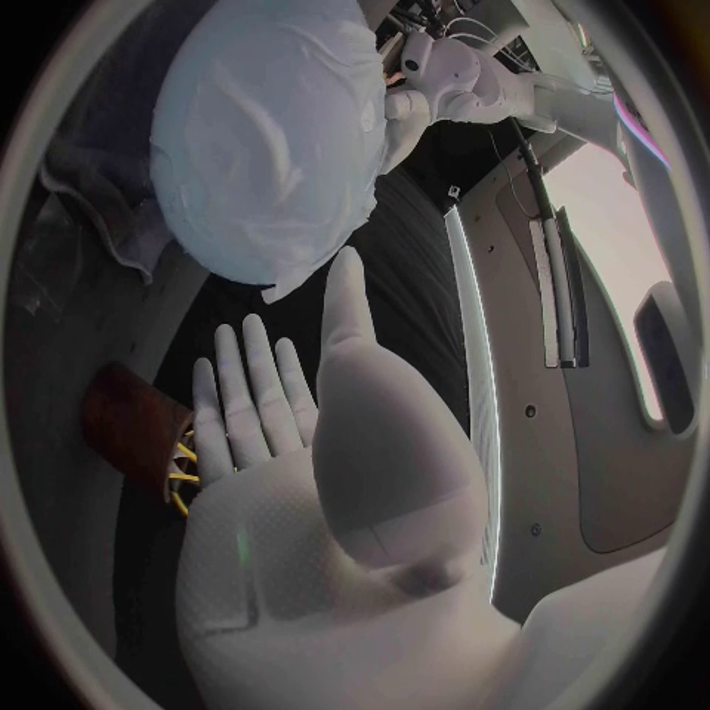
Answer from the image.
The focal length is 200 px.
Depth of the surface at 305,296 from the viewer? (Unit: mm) 732 mm
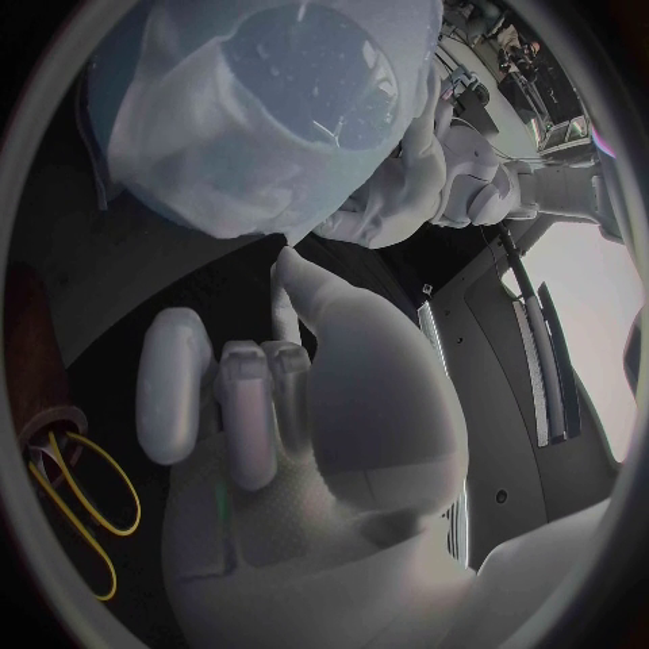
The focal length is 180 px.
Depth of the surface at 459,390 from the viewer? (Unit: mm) 1242 mm
